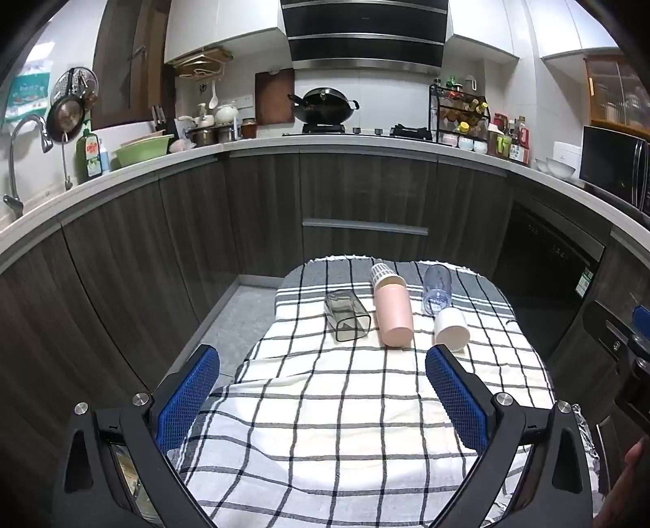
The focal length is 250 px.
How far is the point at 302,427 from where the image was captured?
30.2cm

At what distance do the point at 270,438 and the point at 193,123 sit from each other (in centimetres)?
174.1

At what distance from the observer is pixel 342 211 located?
1099mm

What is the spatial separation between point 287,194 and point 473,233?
2.964ft

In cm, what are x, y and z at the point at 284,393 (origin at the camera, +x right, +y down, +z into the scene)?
(-5.7, 18.0, 35.3)

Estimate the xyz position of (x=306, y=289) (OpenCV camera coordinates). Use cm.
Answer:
(-3.6, 3.1, 59.1)

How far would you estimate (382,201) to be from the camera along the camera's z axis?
1042 mm

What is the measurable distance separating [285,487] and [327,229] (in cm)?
105.7

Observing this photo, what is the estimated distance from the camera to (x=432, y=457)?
0.809ft

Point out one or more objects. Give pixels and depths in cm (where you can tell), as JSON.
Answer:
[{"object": "smoky clear square cup", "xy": [346, 315]}, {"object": "pink cup", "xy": [392, 311], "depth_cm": 43.5}, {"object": "checked cloth", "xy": [325, 406], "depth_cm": 33.3}]

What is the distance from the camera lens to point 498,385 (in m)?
0.329

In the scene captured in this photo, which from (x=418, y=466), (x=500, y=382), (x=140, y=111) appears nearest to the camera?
(x=418, y=466)

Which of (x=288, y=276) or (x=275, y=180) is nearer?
(x=288, y=276)

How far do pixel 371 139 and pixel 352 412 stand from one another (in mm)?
950

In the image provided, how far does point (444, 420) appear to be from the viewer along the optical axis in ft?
0.964

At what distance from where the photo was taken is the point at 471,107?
97.2cm

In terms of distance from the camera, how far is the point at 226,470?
222 mm

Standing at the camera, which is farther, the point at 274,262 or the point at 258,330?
the point at 274,262
